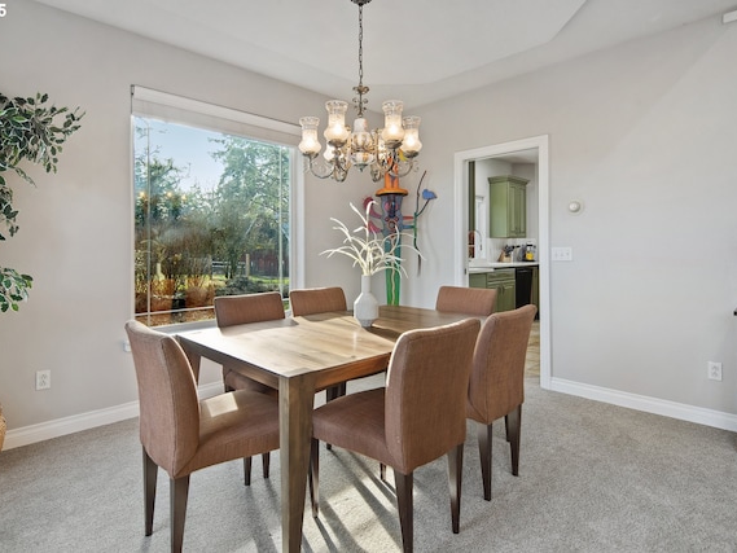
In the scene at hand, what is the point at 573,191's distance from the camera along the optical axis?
3530 millimetres

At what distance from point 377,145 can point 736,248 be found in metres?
2.41

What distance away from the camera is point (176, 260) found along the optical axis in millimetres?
3327

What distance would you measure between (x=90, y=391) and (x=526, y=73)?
415cm

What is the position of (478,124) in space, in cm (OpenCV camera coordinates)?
(103, -142, 410)

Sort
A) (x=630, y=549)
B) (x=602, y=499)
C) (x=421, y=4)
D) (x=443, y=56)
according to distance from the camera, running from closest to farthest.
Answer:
(x=630, y=549) → (x=602, y=499) → (x=421, y=4) → (x=443, y=56)

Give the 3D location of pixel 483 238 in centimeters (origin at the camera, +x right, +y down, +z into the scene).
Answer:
(178, -58, 680)

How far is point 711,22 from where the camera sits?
2.88m

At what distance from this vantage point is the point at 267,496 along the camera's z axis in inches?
80.7

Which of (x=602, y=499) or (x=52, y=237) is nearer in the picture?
(x=602, y=499)

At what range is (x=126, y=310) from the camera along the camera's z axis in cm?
301

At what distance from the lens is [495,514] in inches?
75.4

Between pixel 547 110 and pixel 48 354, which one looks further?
pixel 547 110

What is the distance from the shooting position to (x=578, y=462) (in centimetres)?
240

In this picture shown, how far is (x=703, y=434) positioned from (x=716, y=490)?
0.81 metres

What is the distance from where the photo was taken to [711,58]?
2.89 m

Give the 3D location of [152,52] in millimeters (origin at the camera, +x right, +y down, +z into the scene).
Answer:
(-1534, -1589, 3066)

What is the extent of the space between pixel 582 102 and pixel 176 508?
12.3 ft

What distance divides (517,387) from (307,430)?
114cm

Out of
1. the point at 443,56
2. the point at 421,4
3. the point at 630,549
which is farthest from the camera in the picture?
the point at 443,56

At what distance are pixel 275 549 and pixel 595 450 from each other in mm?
1901

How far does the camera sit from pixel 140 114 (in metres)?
3.00

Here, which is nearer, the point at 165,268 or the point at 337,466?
the point at 337,466
